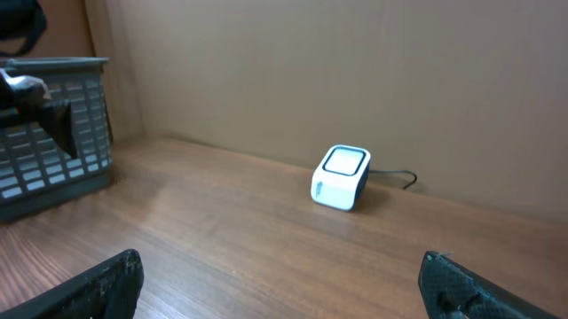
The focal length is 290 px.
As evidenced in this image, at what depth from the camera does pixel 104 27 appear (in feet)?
3.09

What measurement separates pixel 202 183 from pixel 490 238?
0.56 meters

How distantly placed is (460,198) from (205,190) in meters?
0.53

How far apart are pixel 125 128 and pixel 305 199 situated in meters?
0.77

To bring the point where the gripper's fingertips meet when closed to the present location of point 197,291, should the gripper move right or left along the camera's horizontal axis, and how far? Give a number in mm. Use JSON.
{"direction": "left", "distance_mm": 110}

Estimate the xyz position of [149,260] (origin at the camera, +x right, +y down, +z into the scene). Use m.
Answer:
(-0.199, 0.153, 0.434)

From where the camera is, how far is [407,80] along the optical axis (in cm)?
56.1

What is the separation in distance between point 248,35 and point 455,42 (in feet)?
1.50

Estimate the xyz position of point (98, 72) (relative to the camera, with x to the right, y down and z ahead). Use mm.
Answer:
(-376, -180, 589)

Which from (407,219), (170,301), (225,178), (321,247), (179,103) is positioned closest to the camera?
(170,301)

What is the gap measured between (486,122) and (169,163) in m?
0.73

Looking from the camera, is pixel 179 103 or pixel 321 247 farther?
pixel 179 103

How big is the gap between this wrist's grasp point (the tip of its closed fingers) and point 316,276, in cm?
33.2

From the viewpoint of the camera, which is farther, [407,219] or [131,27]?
[131,27]

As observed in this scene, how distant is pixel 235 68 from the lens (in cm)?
77.2

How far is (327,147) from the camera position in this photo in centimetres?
70.3

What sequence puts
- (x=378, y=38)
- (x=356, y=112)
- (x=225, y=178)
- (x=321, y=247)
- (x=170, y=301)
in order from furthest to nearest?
(x=225, y=178) → (x=356, y=112) → (x=378, y=38) → (x=321, y=247) → (x=170, y=301)

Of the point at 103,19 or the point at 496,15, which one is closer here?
the point at 496,15

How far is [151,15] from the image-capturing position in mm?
872

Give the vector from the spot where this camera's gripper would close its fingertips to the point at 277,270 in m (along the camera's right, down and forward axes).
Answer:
(-0.005, 0.124, 0.314)

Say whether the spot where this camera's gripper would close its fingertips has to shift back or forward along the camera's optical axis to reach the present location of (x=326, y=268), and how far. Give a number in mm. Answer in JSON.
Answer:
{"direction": "forward", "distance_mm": 316}

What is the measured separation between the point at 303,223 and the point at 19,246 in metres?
0.47

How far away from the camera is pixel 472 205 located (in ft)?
1.83

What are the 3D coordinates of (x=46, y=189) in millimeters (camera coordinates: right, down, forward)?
(-471, 61, 572)

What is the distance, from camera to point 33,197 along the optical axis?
557mm

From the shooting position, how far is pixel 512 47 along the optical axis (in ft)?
1.52

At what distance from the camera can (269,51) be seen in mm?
701
